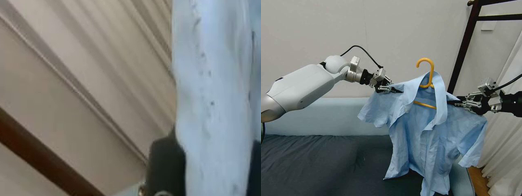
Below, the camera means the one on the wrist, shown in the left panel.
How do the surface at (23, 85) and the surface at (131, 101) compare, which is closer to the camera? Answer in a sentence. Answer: The surface at (23, 85) is the nearer one.
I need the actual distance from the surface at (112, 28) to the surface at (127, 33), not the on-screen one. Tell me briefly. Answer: ~5.5 centimetres
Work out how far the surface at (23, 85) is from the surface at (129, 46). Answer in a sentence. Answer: They're about 38.6 centimetres apart.
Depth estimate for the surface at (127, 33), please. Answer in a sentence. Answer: It's roughly 115.4 centimetres from the lens.
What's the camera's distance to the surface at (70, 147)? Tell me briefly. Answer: 102.6 centimetres.
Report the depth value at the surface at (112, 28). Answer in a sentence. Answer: The depth is 114.2 centimetres.
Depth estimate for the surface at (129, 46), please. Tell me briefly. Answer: Roughly 118.0 centimetres from the viewpoint.
